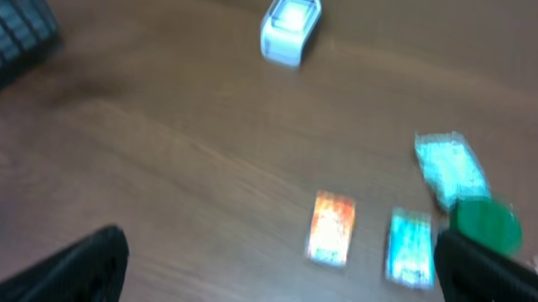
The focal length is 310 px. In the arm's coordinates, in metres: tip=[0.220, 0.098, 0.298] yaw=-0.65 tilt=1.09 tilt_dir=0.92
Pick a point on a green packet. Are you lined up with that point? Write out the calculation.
Green packet: pixel (410, 268)
Going straight down, the gripper lands: below the picture
Error right in the picture ≈ 0.138 m
Error up in the picture ≈ 0.063 m
Picture right, in the arm's axes = (cos(yaw), sin(yaw)) = (cos(-0.65), sin(-0.65)) = (0.796, -0.605)
Picture up, in the arm's axes = (-sin(yaw), cos(yaw)) = (0.605, 0.796)
Move = error right × picture right + error up × picture up = 0.138 × (0.796, -0.605) + 0.063 × (0.605, 0.796) = (0.148, -0.033) m
Target = tip + move = (0.220, 0.098) + (0.148, -0.033) = (0.368, 0.065) m
Distance to move = √(0.148² + (-0.033)²) = 0.152 m
Lined up (within 0.02 m)? 0.152 ≥ 0.02, so no
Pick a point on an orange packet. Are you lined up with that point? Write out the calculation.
Orange packet: pixel (330, 234)
Going straight down, the gripper lands: below the picture
Error right in the picture ≈ 0.050 m
Error up in the picture ≈ 0.101 m
Picture right, in the arm's axes = (cos(yaw), sin(yaw)) = (cos(-0.65), sin(-0.65)) = (0.796, -0.605)
Picture up, in the arm's axes = (-sin(yaw), cos(yaw)) = (0.605, 0.796)
Move = error right × picture right + error up × picture up = 0.050 × (0.796, -0.605) + 0.101 × (0.605, 0.796) = (0.101, 0.050) m
Target = tip + move = (0.220, 0.098) + (0.101, 0.050) = (0.321, 0.148) m
Distance to move = √(0.101² + 0.050²) = 0.113 m
Lined up (within 0.02 m)? 0.113 ≥ 0.02, so no
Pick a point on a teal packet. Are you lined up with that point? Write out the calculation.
Teal packet: pixel (453, 172)
Going straight down, the gripper lands: below the picture
Error right in the picture ≈ 0.229 m
Error up in the picture ≈ 0.188 m
Picture right, in the arm's axes = (cos(yaw), sin(yaw)) = (cos(-0.65), sin(-0.65)) = (0.796, -0.605)
Picture up, in the arm's axes = (-sin(yaw), cos(yaw)) = (0.605, 0.796)
Move = error right × picture right + error up × picture up = 0.229 × (0.796, -0.605) + 0.188 × (0.605, 0.796) = (0.296, 0.011) m
Target = tip + move = (0.220, 0.098) + (0.296, 0.011) = (0.516, 0.109) m
Distance to move = √(0.296² + 0.011²) = 0.296 m
Lined up (within 0.02 m)? 0.296 ≥ 0.02, so no
